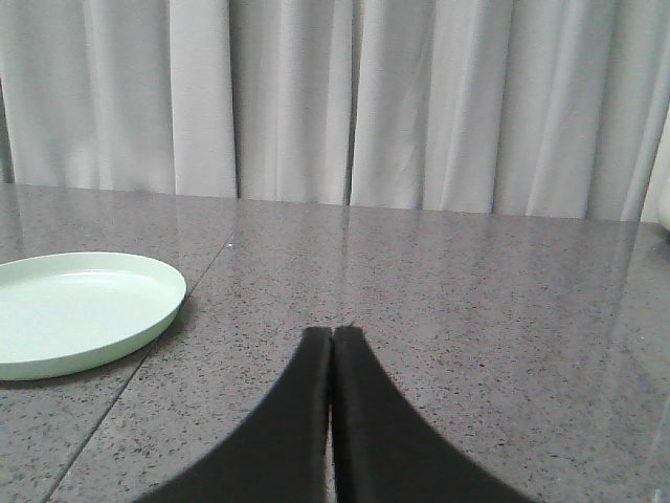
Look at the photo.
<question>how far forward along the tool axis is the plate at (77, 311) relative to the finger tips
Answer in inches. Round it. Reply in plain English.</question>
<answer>Along where the gripper points, the separation between its tips and the plate at (77, 311) is 10 inches.</answer>
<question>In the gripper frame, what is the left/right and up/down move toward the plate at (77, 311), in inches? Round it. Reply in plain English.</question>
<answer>In the gripper's frame, pointing the fingers straight at the plate at (77, 311) calls for a shift of 8 inches left and 5 inches down.</answer>
